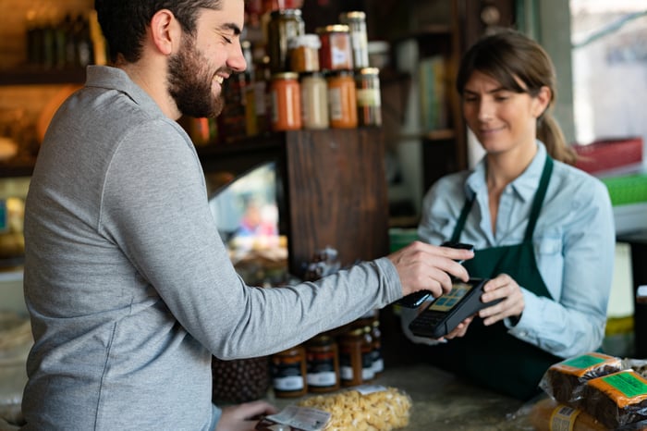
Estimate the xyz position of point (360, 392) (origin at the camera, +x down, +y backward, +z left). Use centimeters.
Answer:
(39, -174, -8)

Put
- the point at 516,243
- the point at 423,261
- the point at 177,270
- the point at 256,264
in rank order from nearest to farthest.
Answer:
the point at 177,270
the point at 423,261
the point at 516,243
the point at 256,264

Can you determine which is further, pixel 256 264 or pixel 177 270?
pixel 256 264

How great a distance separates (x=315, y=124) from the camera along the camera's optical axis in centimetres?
223

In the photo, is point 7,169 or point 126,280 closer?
point 126,280

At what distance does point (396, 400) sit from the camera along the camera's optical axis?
1735 mm

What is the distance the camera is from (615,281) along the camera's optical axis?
3162 mm

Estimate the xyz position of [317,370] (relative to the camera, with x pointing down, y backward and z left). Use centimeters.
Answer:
(40, -205, 2)

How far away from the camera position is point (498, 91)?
2.05 metres

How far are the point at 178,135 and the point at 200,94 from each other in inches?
6.4

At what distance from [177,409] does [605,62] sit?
2820 mm

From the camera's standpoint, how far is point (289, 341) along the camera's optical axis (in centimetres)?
138

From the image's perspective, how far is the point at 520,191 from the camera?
6.64ft

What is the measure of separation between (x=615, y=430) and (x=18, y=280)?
87.0 inches

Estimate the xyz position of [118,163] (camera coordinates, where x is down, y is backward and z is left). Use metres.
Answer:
(-0.08, -1.23, 0.32)

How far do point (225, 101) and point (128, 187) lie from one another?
1472 millimetres

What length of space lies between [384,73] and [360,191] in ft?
8.16

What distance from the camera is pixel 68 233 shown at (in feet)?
4.22

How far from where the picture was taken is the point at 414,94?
471 cm

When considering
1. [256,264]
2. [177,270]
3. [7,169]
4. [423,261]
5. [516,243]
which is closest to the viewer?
[177,270]

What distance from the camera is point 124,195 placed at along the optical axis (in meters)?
1.23

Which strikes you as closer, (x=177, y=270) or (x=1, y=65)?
(x=177, y=270)

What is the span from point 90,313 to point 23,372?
3.22 feet
